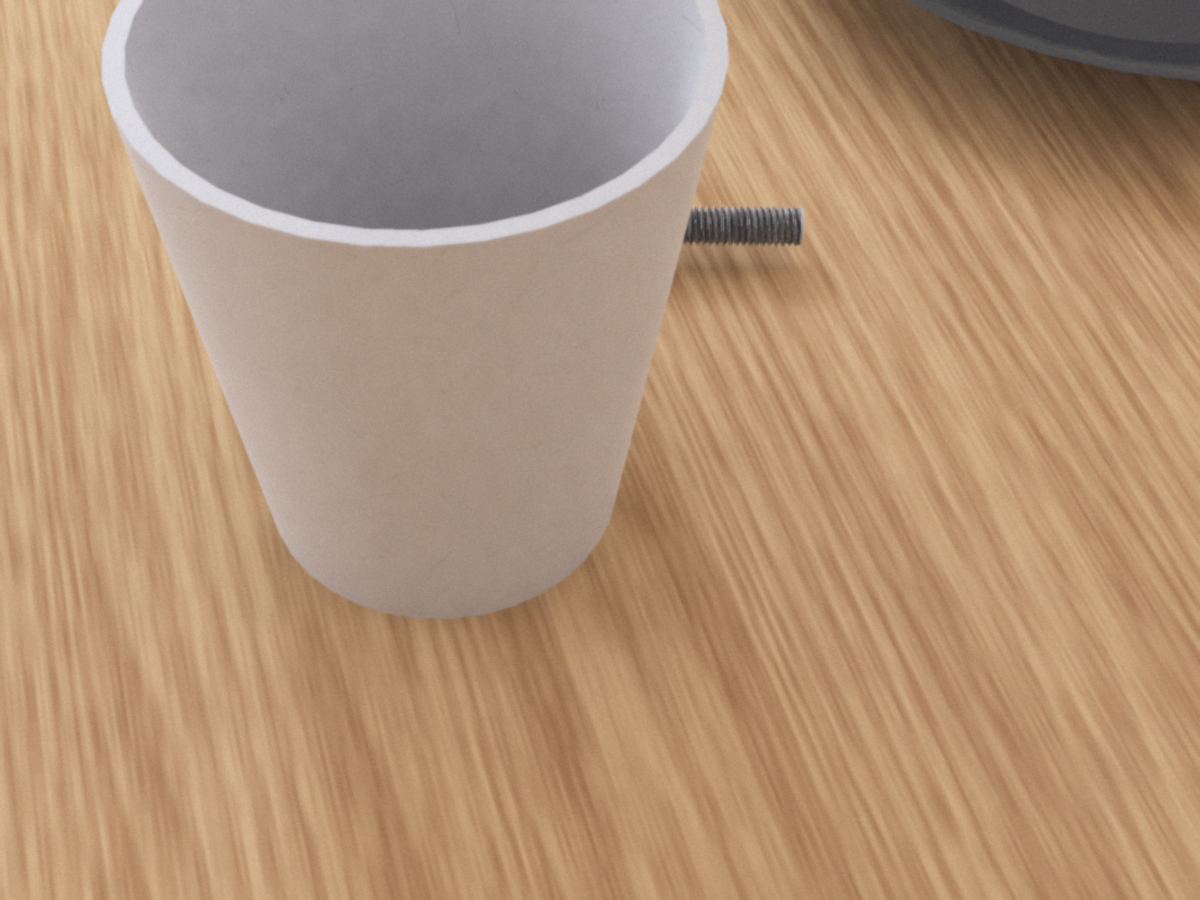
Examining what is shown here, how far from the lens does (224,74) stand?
287 millimetres

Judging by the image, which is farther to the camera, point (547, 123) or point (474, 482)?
point (547, 123)

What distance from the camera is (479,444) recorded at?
0.269m

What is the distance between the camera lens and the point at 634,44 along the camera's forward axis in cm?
28.7

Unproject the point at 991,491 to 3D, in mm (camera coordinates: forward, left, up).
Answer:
(331, -69, -7)

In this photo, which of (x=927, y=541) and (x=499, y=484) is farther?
(x=927, y=541)

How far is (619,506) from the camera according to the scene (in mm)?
327

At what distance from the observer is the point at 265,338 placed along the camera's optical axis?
0.838 ft

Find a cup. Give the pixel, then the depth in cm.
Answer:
(433,347), 24.8 cm

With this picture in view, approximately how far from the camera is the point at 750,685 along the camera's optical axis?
0.302m

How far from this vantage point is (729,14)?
42.5cm

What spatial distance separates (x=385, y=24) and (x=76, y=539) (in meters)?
0.101

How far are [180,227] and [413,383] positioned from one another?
3.7cm

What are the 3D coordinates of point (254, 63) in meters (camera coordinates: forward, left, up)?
(0.292, 0.054, 0.060)

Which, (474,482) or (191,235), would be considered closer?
(191,235)

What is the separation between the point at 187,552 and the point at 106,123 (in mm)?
120

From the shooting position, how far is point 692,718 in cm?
29.7

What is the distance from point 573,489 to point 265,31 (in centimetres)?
8.6
